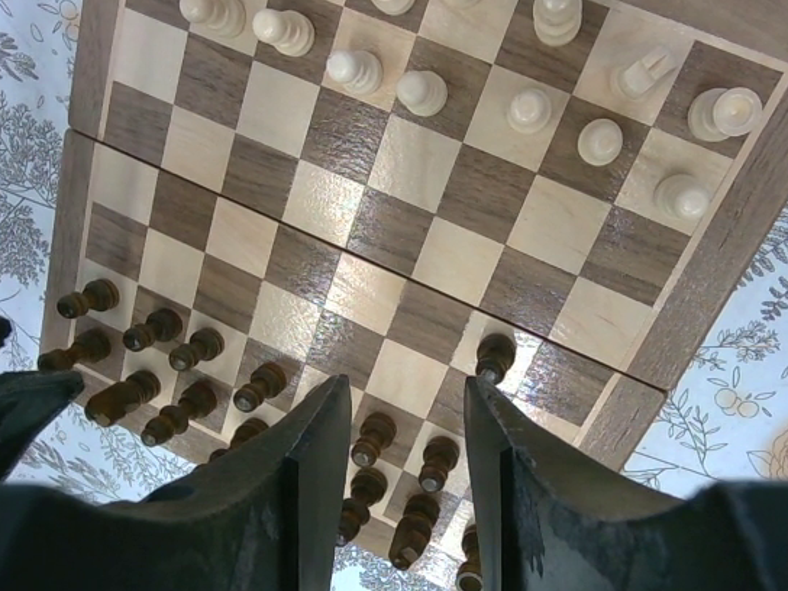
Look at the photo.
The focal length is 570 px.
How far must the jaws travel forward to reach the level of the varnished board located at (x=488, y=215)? Roughly 9.4 cm ahead of the tips.
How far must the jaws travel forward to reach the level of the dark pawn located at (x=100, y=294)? Roughly 10.3 cm ahead of the tips.
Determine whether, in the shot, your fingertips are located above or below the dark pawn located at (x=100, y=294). The fingertips appear below the dark pawn located at (x=100, y=294) in the shot.
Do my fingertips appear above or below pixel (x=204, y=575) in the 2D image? The fingertips appear above pixel (x=204, y=575) in the 2D image.
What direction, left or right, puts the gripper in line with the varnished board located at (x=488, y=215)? It's right for the varnished board located at (x=488, y=215).
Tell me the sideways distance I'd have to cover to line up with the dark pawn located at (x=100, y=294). Best guess: 14.7 cm left.
